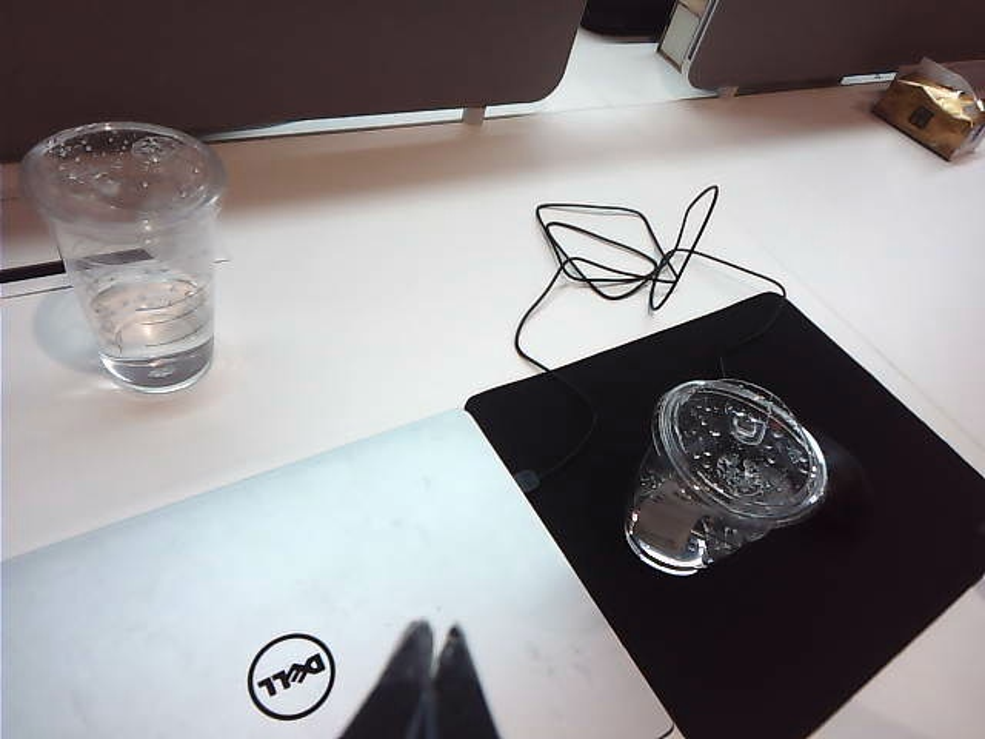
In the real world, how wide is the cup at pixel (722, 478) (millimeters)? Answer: roughly 111 millimeters
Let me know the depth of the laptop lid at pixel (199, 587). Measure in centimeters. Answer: 35.8 centimeters, roughly.
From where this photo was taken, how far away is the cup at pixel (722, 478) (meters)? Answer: Estimated at 0.370 meters.
